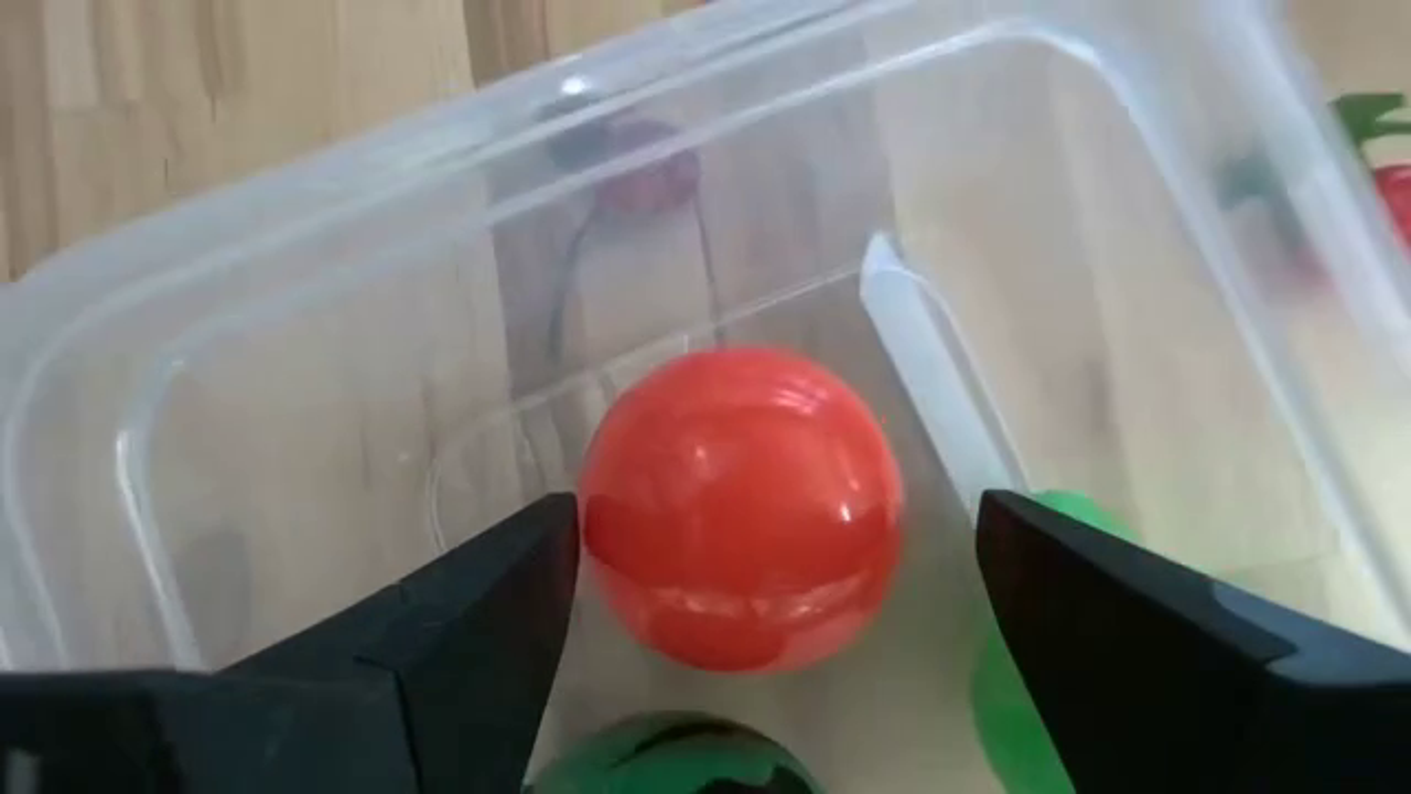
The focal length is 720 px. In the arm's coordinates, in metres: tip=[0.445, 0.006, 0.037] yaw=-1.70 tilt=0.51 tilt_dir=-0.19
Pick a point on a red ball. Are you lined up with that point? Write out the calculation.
Red ball: pixel (741, 506)
Going straight down, the gripper lands at: (782, 522)
Error right in the picture ≈ -0.006 m
Error up in the picture ≈ 0.002 m
Picture right, in the arm's axes = (cos(yaw), sin(yaw)) = (cos(-1.70), sin(-1.70)) = (-0.129, -0.992)
Picture up, in the arm's axes = (-sin(yaw), cos(yaw)) = (0.992, -0.129)
Move = error right × picture right + error up × picture up = -0.006 × (-0.129, -0.992) + 0.002 × (0.992, -0.129) = (0.003, 0.006) m
Target = tip + move = (0.445, 0.006) + (0.003, 0.006) = (0.448, 0.012) m
Distance to move = √(0.003² + 0.006²) = 0.007 m
Lined up (within 0.02 m)? 0.007 < 0.02, so yes
